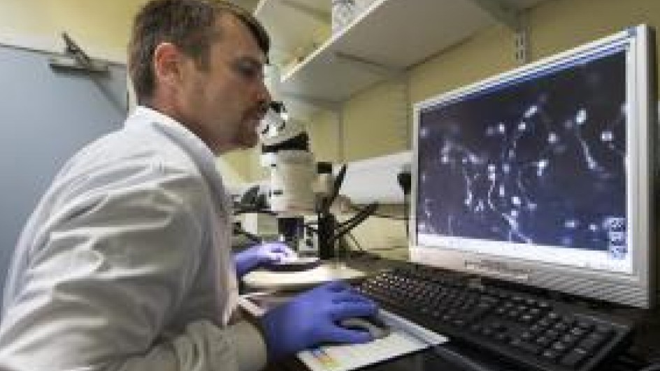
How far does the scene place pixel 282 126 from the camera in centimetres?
136

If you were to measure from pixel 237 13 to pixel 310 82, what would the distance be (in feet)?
3.26

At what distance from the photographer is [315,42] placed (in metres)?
2.27

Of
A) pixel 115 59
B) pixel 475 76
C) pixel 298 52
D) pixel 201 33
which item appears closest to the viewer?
pixel 201 33

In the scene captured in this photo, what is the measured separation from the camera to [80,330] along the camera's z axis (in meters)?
0.50

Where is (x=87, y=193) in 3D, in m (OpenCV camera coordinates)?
(-0.30, 0.01, 0.59)

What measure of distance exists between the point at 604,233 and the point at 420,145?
1.59 ft

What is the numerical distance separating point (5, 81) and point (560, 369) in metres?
3.12

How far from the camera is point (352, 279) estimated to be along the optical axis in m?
1.05

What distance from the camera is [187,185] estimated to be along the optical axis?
634 mm

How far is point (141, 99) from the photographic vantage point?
101cm

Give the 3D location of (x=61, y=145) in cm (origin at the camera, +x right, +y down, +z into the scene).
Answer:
(-160, -23, 281)

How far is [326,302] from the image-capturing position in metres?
0.70

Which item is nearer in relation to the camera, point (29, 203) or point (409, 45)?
point (409, 45)

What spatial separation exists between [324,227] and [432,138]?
21.1 inches

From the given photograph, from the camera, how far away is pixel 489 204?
2.77 ft

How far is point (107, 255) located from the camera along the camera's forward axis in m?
0.54

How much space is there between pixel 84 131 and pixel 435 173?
2.57m

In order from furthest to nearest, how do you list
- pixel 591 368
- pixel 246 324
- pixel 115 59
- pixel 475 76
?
pixel 115 59 → pixel 475 76 → pixel 246 324 → pixel 591 368

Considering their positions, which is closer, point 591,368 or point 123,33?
point 591,368

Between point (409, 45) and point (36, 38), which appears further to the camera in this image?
point (36, 38)

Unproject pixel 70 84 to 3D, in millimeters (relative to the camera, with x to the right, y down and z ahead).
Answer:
(-1566, -611, 2859)

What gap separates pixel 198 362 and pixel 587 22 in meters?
1.08
